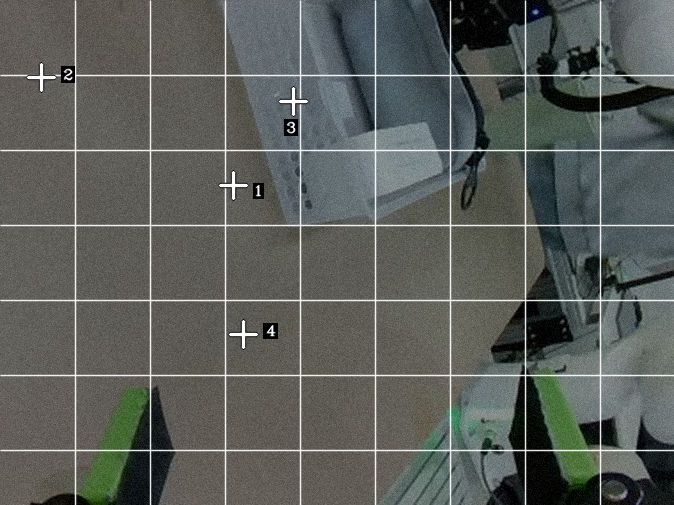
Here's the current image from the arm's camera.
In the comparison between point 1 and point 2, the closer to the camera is point 2.
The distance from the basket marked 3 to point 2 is 7.1 inches.
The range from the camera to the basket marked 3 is 17.1 inches.
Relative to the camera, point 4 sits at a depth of 16.1 inches.
